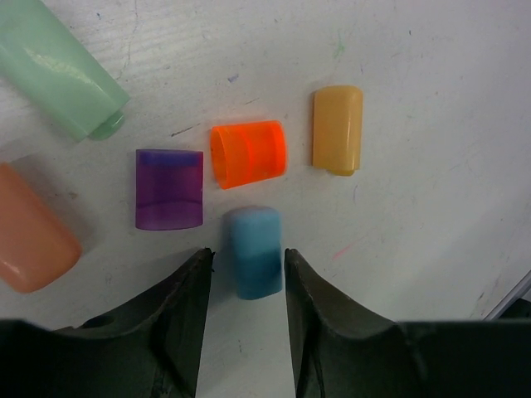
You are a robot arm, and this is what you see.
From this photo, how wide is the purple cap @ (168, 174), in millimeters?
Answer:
25 millimeters.
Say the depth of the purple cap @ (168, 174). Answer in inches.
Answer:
4.8 inches.
